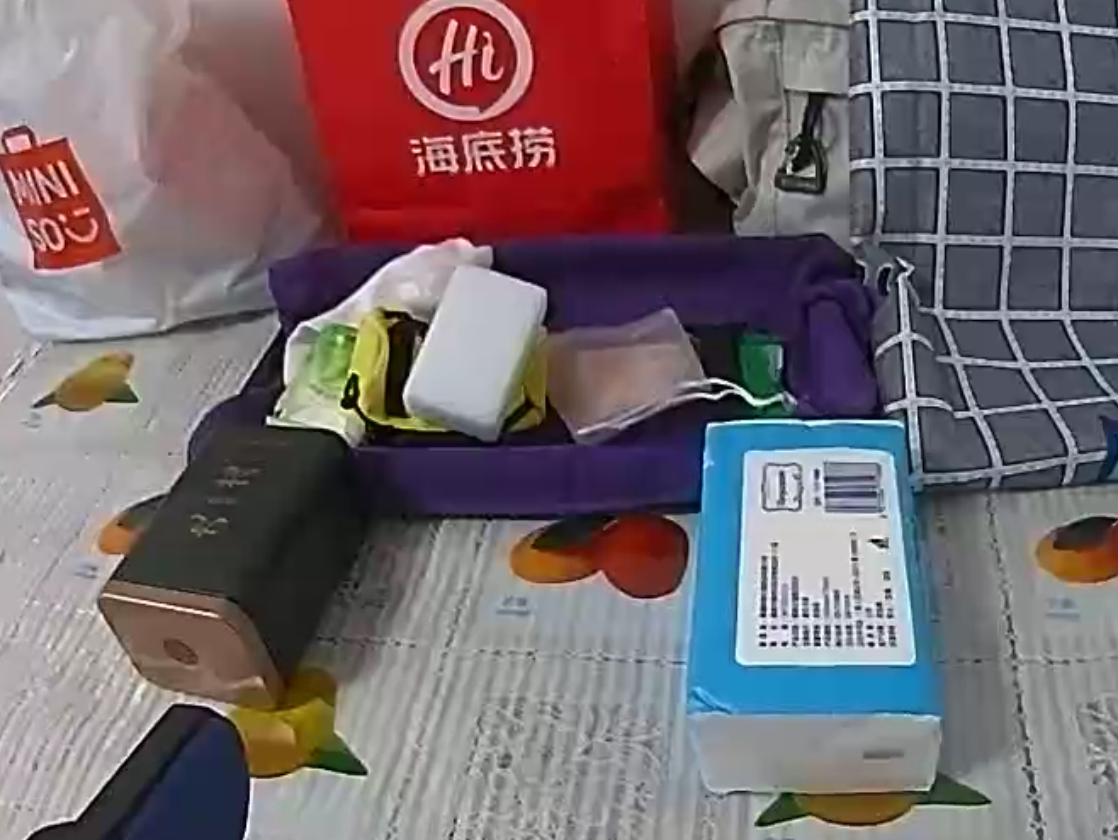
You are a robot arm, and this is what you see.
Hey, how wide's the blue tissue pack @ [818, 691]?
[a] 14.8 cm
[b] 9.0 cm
[b] 9.0 cm
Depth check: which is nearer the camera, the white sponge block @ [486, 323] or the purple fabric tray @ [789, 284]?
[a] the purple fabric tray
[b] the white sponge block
[b] the white sponge block
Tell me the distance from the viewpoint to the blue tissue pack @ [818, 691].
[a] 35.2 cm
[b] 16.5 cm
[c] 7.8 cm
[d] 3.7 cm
[a] 35.2 cm
